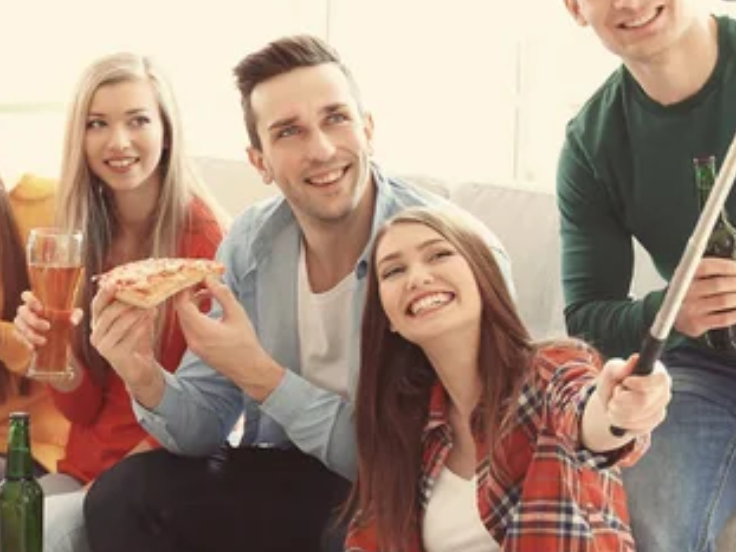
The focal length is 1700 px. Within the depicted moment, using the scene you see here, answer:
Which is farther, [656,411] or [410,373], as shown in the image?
[410,373]

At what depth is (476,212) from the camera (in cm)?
321

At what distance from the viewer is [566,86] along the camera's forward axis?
472 cm

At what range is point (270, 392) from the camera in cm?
263

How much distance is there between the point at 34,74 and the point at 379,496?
10.6 ft

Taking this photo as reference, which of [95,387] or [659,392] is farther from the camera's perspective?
[95,387]

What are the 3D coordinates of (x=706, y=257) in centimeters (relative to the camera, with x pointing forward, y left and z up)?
(245, -48, 3)

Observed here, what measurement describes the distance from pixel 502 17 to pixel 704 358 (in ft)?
8.30

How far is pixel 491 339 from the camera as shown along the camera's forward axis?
2.34m

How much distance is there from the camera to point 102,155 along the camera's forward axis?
2.99 metres

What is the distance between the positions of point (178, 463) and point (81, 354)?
313mm

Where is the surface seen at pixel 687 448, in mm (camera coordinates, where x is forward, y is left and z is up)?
(2499, -460, -249)

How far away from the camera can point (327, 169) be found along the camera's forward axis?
8.78 feet

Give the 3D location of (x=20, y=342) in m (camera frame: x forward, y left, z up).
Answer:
(3.02, 0.62, -0.12)

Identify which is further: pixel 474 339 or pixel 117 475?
pixel 117 475

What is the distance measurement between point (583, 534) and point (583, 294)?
0.63 meters

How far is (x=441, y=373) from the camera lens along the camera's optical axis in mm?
2373

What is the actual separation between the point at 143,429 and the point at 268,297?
0.37 meters

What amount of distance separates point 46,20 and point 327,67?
2716mm

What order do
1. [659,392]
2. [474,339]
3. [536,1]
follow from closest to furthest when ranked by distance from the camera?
[659,392] → [474,339] → [536,1]

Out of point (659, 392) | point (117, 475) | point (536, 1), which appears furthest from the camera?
point (536, 1)

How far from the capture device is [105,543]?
107 inches

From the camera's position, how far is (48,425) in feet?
10.3
